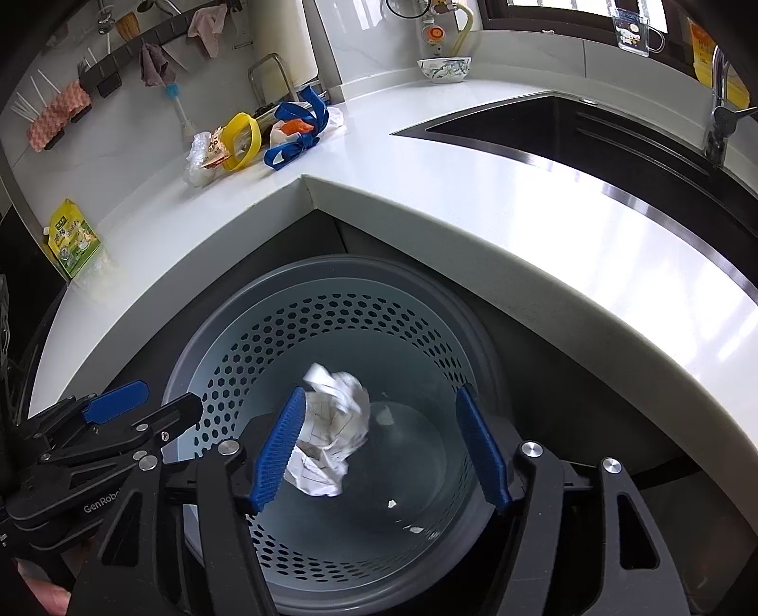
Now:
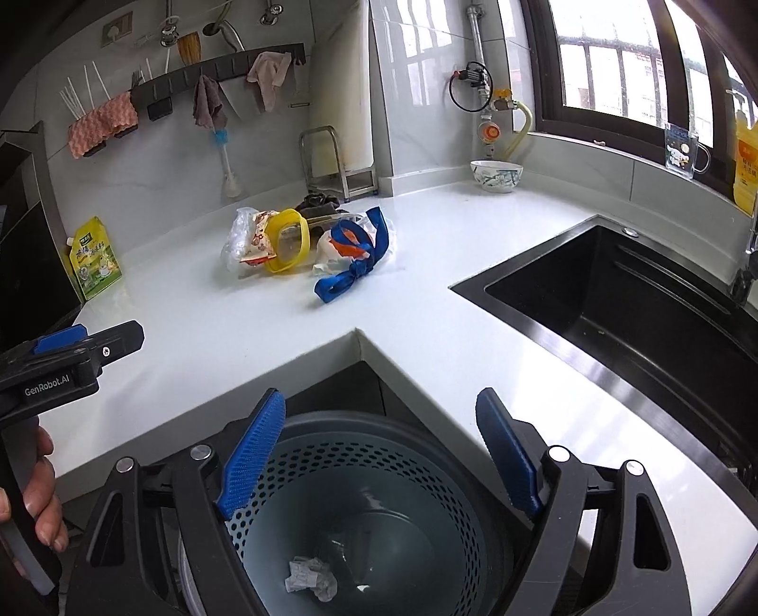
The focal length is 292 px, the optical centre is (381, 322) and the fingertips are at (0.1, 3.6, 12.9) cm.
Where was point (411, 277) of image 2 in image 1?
[356, 136]
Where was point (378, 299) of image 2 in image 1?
[324, 154]
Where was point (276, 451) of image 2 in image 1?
[247, 323]
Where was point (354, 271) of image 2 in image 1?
[301, 142]
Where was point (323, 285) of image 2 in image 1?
[271, 154]
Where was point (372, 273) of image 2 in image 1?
[320, 143]
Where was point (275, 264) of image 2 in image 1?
[232, 162]
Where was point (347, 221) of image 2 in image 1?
[287, 104]
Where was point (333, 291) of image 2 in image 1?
[281, 158]
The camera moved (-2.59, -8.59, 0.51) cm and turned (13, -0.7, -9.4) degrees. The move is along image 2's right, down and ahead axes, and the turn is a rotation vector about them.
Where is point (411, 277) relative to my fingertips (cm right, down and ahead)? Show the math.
Match in image 1: (356, 136)
Lens distortion: too large to triangulate
Estimated depth: about 28.8 cm
Right of the camera = (x - centre x) * depth / focal length = (411 - 381) * 28.8 / 292 = 3.0 cm
Down from the camera = (y - centre y) * depth / focal length = (277 - 322) * 28.8 / 292 = -4.4 cm
From the fingertips = (right, down, depth) - fingertips = (3.0, -4.4, 28.8) - (0.1, 3.6, 12.9) = (2.9, -8.0, 15.9) cm
Between the fingers? no
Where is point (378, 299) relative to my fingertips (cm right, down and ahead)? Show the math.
Match in image 1: (324, 154)
Lens distortion: too large to triangulate
Estimated depth: about 26.3 cm
Right of the camera = (x - centre x) * depth / focal length = (378 - 381) * 26.3 / 292 = -0.3 cm
Down from the camera = (y - centre y) * depth / focal length = (299 - 322) * 26.3 / 292 = -2.1 cm
From the fingertips = (right, down, depth) - fingertips = (-0.3, -2.1, 26.3) - (0.1, 3.6, 12.9) = (-0.4, -5.7, 13.4) cm
Between the fingers? no
